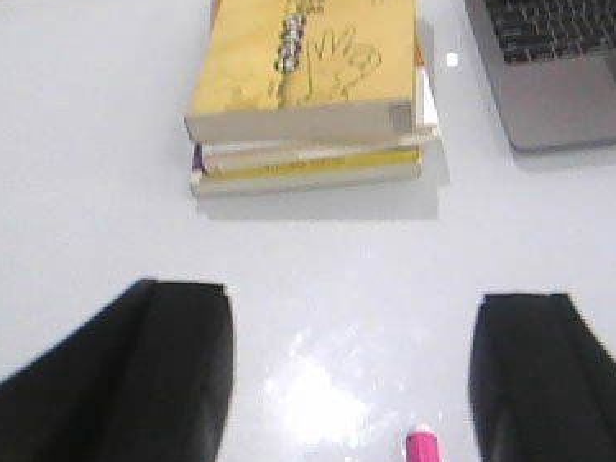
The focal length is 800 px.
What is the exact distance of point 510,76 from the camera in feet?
1.865

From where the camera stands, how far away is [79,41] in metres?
0.689

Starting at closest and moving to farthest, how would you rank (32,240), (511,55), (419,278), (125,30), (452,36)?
(419,278) < (32,240) < (511,55) < (452,36) < (125,30)

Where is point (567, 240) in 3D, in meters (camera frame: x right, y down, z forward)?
(0.155, 0.006, 0.477)

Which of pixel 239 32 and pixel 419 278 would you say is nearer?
pixel 419 278

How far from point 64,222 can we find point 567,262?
0.325 m

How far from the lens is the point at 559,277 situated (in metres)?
0.462

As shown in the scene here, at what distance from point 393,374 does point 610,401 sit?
35.6cm

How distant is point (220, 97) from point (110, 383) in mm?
434

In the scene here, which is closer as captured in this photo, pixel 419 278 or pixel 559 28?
pixel 419 278

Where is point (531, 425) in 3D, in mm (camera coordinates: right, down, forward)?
(23, 20, 85)

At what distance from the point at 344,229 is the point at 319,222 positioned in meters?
0.017

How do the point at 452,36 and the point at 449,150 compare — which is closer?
the point at 449,150

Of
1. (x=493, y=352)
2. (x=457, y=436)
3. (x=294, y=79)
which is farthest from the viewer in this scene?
(x=294, y=79)

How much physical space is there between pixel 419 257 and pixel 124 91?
0.945 feet

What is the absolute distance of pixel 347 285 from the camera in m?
0.481

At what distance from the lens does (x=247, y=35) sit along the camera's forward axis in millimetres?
555

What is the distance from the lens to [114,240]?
0.533m

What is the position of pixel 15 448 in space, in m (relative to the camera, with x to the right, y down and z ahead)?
(-0.026, 0.019, 0.075)

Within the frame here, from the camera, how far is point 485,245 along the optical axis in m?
0.484

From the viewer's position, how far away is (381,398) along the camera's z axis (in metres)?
0.432

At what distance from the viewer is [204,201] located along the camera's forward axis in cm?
54.5
